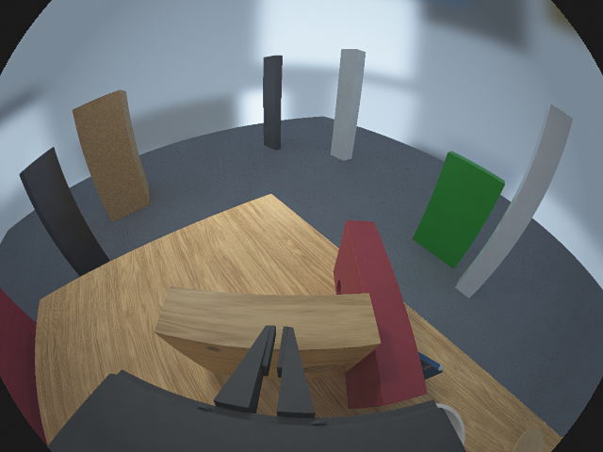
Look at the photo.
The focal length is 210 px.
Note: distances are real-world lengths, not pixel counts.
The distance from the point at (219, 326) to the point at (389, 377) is 11.6 centimetres.
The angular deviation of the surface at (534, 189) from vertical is 0 deg.
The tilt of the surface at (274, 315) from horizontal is 0 deg.
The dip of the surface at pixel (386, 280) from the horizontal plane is 0 deg.
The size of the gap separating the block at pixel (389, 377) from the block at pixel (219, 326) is 0.6 centimetres.
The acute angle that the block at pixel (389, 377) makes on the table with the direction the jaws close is 88 deg.
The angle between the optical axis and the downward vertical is 50 deg.
